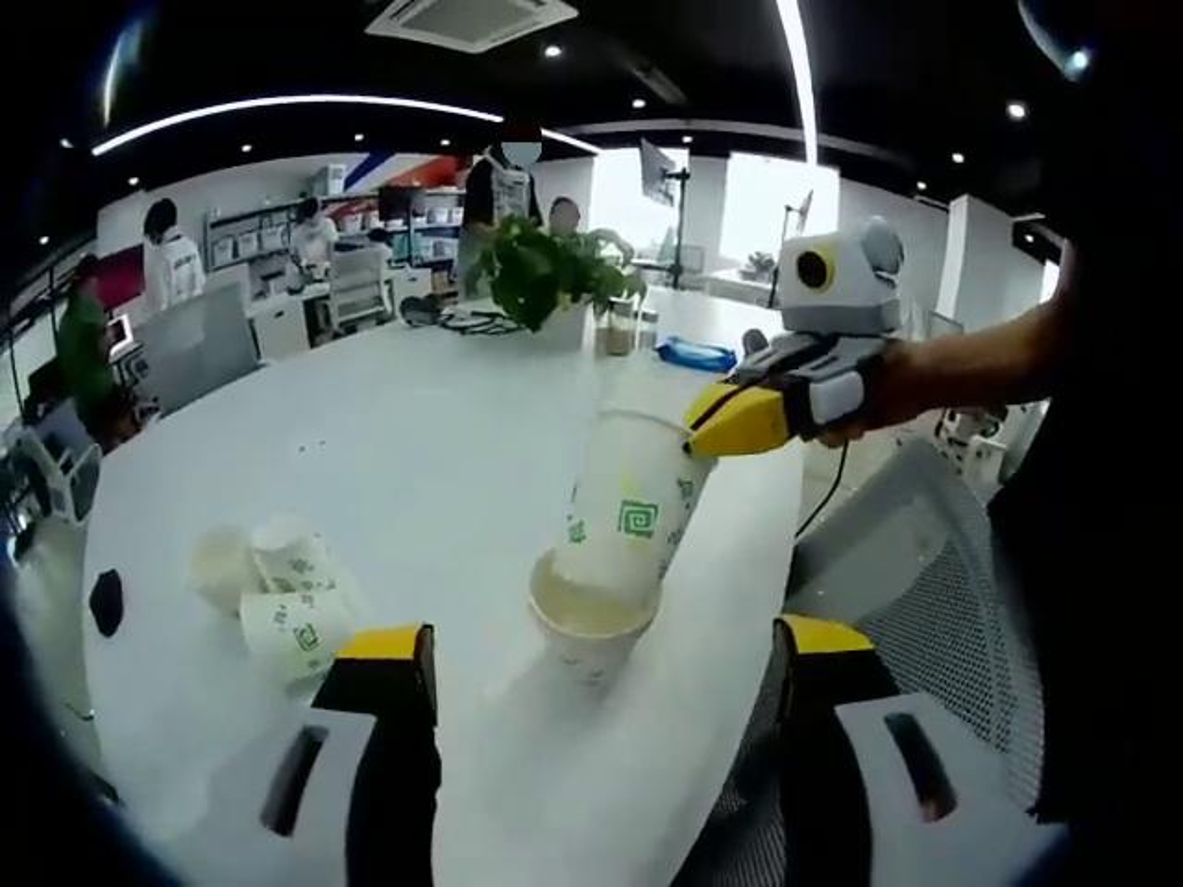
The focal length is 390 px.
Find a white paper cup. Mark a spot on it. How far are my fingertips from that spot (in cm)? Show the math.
Where the fingertips would meet: at (593, 593), depth ≈ 12.4 cm
White paper cup: at (638, 488), depth ≈ 17.6 cm
Forward = object depth - fingertip depth = 17.6 - 12.4 = 5.2 cm
Right of the fingertips ≈ 2.0 cm
Down from the fingertips ≈ -3.0 cm
Distance = sqrt(forward^2 + right^2 + down^2) = sqrt(5.2^2 + 2.0^2 + (-3.0)^2) = 6.3 cm
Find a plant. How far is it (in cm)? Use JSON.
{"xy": [540, 272], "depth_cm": 71.2}
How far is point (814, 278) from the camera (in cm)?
19.7
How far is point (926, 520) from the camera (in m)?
0.229
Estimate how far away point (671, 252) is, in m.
2.091
